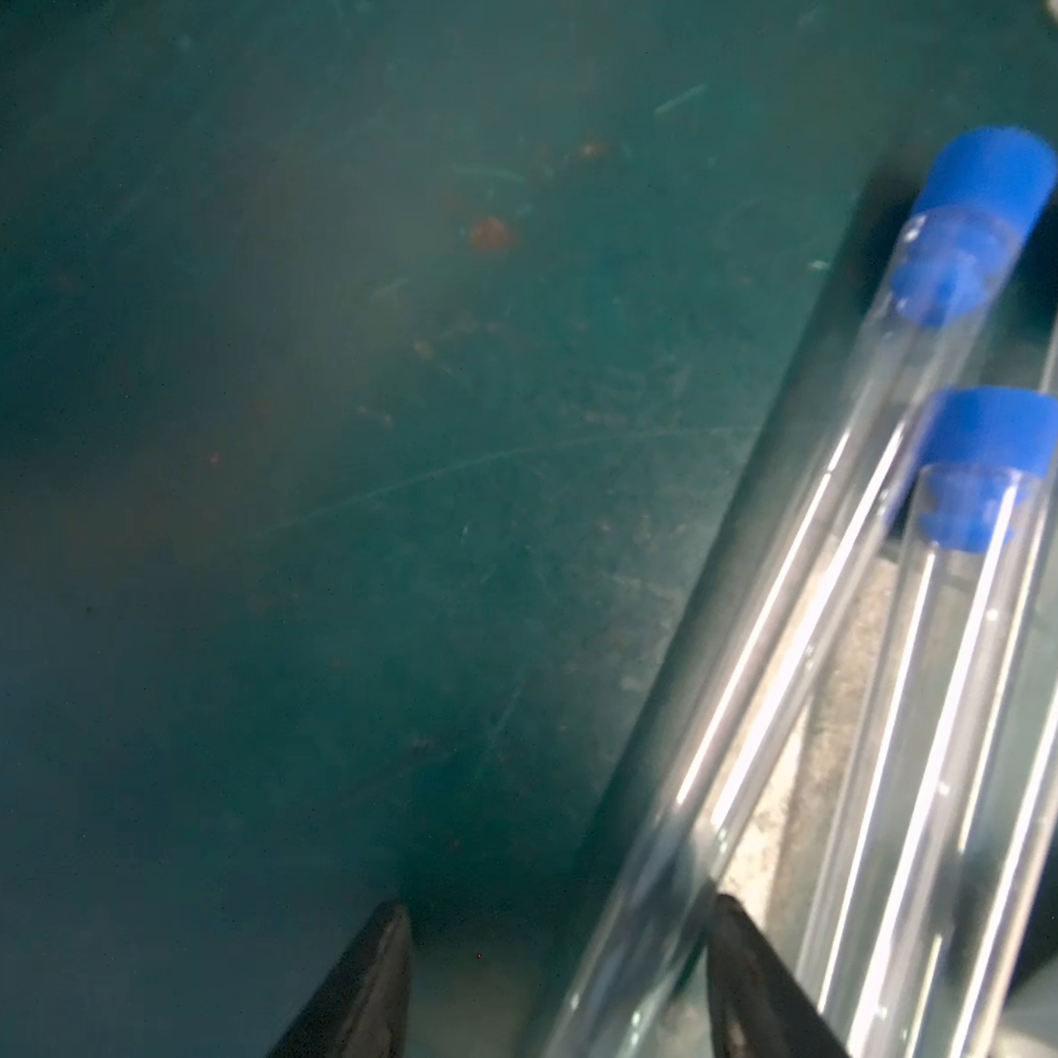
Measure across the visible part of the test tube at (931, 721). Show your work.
True size ≈ 2.0 cm
Edge pixels: (865, 705), (990, 736)
Size in pixels = √((990 − 865)² + (736 − 705)²) = 129 px
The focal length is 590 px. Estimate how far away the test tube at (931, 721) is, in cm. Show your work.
Distance from the camera = focal length × true size ÷ size in pixels = 590 × 2.0 ÷ 129 = 9.1 cm
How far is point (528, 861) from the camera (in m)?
0.096
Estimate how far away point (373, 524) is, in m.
0.091
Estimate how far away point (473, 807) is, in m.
0.095
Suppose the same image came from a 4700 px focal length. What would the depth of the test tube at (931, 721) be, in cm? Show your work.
Distance from the camera = focal length × true size ÷ size in pixels = 4700 × 2.0 ÷ 129 = 72.9 cm
